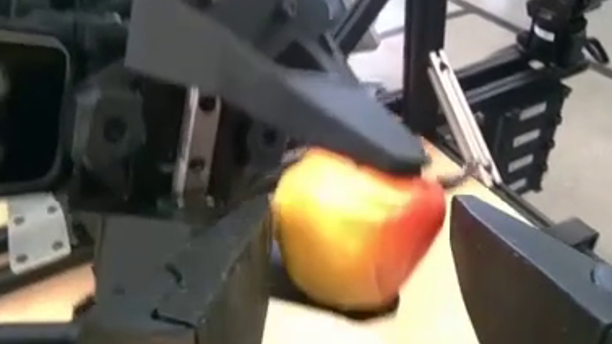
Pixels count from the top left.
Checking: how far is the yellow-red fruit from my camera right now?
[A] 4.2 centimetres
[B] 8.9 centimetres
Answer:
[B]
